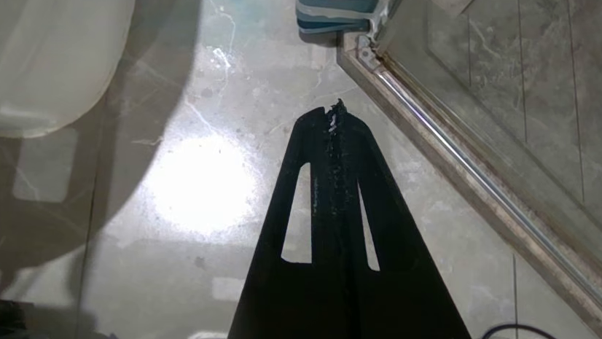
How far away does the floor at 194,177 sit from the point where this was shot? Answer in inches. Approx. 25.5 in
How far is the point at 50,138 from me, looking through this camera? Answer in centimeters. Approx. 64.2 cm
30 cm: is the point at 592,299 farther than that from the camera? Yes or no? Yes
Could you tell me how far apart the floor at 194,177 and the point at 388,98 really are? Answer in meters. Approx. 0.291 m
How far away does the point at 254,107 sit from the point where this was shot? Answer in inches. Approx. 26.5 in
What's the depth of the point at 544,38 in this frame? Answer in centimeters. Approx. 42.7 cm
